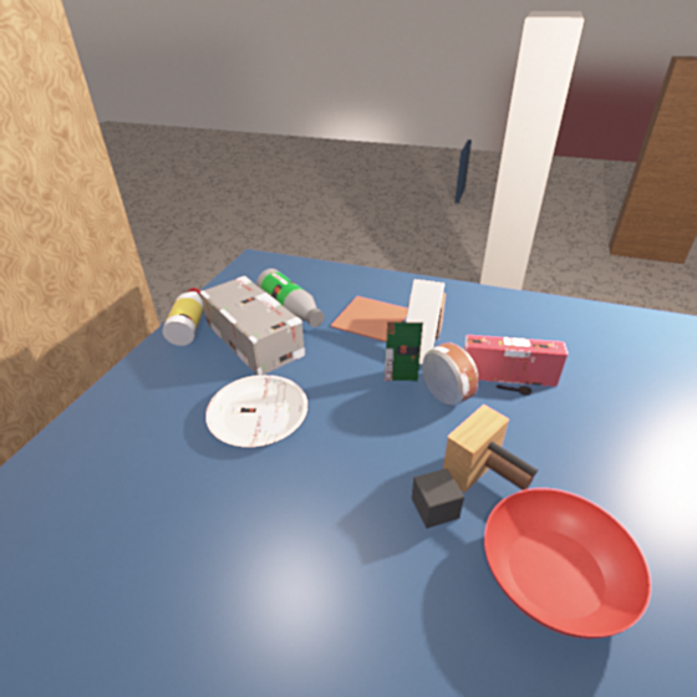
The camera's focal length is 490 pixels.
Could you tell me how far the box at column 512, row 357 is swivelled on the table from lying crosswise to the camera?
8°

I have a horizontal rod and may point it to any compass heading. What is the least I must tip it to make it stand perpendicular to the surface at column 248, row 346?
1°

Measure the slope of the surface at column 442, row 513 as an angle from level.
90°

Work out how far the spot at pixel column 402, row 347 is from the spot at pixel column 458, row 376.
9.7 cm

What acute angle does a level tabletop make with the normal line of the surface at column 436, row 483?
90°

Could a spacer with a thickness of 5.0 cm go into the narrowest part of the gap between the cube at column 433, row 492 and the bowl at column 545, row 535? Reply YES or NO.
NO

